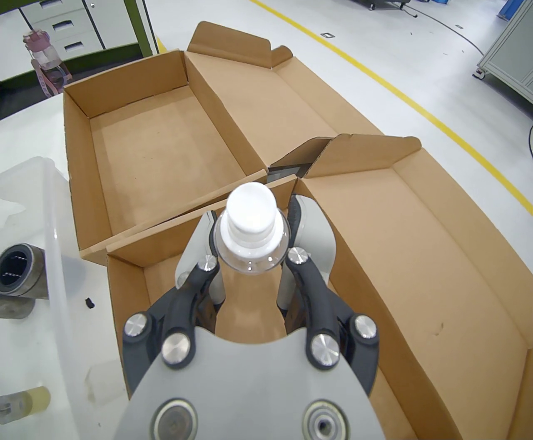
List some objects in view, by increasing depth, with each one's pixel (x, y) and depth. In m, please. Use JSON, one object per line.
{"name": "brown cardboard box", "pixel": [450, 301], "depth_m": 0.191}
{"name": "brown cardboard box", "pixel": [150, 141], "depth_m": 0.332}

